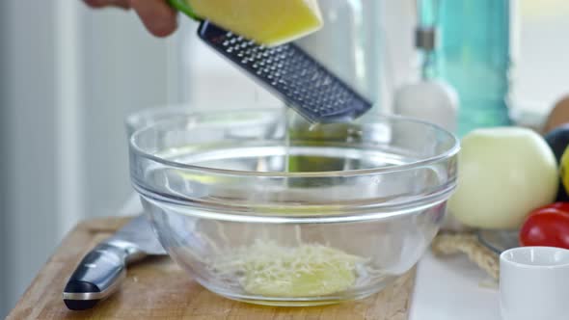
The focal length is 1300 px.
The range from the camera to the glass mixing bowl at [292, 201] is 83.5 centimetres.
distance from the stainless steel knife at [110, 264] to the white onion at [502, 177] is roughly 29.8 centimetres
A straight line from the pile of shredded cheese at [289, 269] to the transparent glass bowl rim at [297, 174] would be 7.5 centimetres long.
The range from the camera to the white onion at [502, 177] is 97.2 centimetres.
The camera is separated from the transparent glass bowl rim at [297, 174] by 81.7 centimetres.
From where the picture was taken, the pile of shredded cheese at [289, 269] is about 85.9 centimetres away.
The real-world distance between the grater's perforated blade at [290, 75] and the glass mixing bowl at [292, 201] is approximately 17.4 centimetres.
